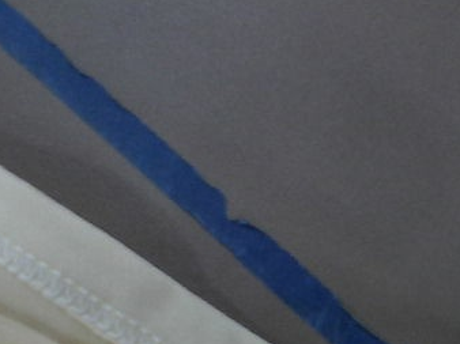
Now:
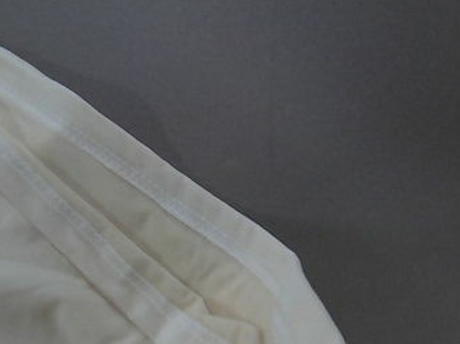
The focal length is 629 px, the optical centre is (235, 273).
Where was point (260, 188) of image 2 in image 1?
out of view
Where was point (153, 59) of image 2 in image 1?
out of view
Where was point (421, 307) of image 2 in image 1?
out of view
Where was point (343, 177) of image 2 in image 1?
out of view
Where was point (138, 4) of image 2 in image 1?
out of view
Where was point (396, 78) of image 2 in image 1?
out of view
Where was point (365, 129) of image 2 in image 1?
out of view
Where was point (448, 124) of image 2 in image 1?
out of view
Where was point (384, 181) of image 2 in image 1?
out of view
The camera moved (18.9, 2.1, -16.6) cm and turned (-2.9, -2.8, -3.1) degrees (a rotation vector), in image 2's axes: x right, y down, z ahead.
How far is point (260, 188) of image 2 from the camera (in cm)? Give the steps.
Same point in image 1: out of view, so can't triangulate
Estimated depth ≈ 29.3 cm
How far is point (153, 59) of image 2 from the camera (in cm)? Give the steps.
Same point in image 1: out of view, so can't triangulate
Estimated depth ≈ 30.1 cm
